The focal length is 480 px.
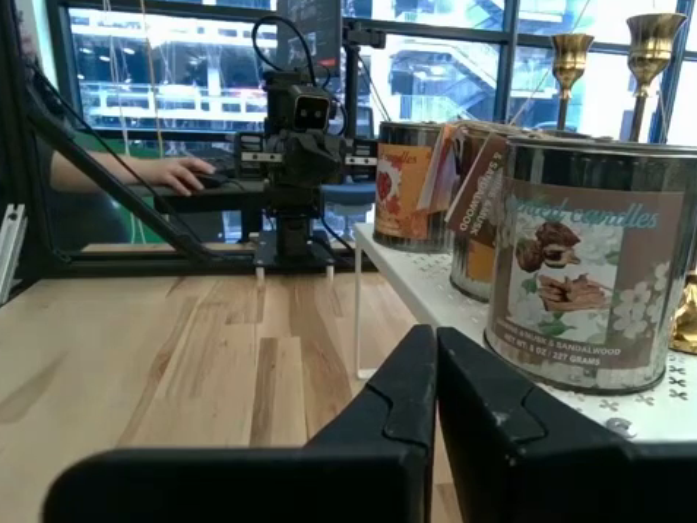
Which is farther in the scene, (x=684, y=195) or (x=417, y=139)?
(x=417, y=139)

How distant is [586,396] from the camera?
164 mm

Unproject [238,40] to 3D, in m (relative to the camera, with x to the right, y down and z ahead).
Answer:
(-0.758, -1.549, 3.374)

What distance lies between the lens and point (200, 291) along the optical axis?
2.240 ft

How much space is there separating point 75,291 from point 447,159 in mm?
592

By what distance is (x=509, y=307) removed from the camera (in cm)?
18.1

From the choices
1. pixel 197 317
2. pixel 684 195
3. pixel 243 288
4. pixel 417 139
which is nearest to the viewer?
pixel 684 195

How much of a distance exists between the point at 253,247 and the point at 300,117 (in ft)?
1.13

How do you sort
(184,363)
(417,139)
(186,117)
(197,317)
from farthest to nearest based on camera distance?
(186,117)
(197,317)
(184,363)
(417,139)

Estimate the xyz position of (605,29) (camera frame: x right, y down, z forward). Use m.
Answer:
(2.163, -1.954, 3.743)

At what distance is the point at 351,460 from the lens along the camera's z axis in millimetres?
34

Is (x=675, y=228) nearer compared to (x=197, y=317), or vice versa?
(x=675, y=228)

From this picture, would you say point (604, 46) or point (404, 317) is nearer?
point (404, 317)

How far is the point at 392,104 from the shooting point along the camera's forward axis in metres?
3.69

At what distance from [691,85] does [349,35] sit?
3.95 m

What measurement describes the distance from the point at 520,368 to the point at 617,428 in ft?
0.13

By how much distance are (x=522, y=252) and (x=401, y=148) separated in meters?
0.18

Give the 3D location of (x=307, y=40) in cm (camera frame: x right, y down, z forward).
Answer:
(-11.2, -62.3, 134.1)

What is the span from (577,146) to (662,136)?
4851mm

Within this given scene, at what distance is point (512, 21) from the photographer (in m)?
3.60

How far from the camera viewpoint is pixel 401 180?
0.34 m

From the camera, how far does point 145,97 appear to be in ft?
11.44

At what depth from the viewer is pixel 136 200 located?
707 mm
